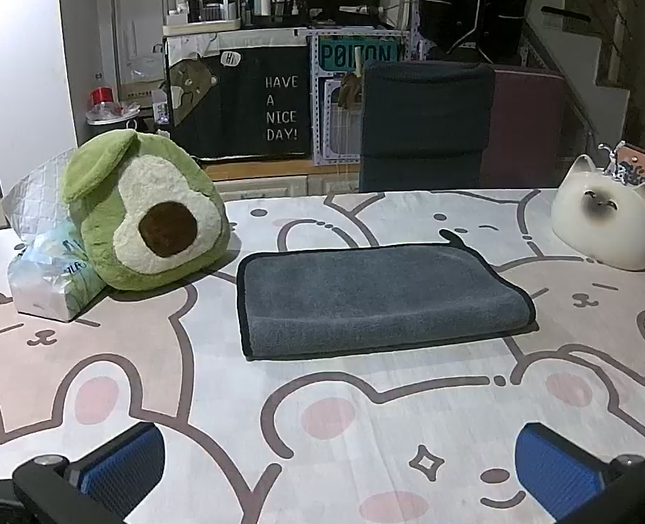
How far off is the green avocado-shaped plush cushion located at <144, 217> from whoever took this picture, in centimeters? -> I'd say 56.4 centimeters.
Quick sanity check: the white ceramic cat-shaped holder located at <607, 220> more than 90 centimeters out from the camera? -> No
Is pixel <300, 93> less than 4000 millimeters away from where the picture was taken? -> Yes
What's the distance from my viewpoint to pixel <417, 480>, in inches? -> Estimated at 14.7 inches.
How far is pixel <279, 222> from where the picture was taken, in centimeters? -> Approximately 74.0 centimeters.
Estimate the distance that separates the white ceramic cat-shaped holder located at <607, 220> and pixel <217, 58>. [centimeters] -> Roughly 187.4 centimeters.
